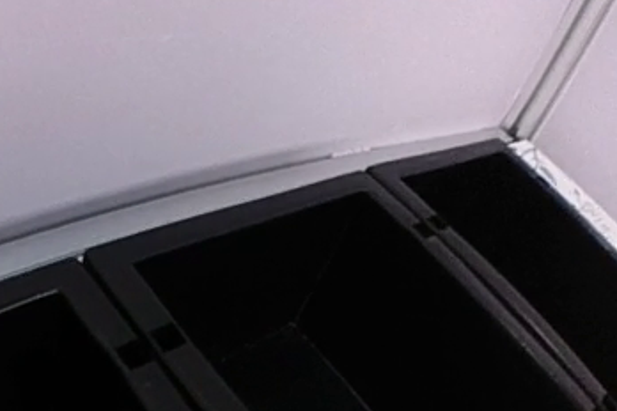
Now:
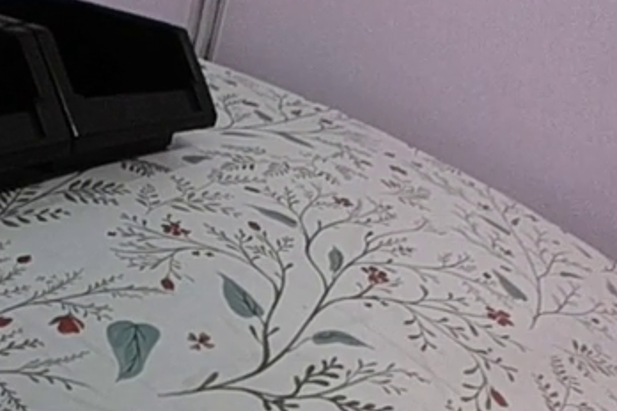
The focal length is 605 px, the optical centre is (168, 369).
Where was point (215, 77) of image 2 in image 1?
hidden
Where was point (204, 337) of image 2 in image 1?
out of view
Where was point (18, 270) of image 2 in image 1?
out of view
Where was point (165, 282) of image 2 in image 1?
out of view
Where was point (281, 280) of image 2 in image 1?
out of view
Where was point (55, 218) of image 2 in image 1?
out of view
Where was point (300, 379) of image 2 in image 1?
out of view
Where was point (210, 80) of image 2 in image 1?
hidden
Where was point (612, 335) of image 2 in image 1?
out of view
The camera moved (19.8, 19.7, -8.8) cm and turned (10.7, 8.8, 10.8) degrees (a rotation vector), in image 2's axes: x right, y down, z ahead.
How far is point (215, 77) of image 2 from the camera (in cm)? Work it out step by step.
Match in image 1: hidden, so can't triangulate
Estimated depth: about 57.1 cm
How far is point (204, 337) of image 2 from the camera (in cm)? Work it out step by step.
Match in image 1: out of view, so can't triangulate
Estimated depth: about 22.8 cm
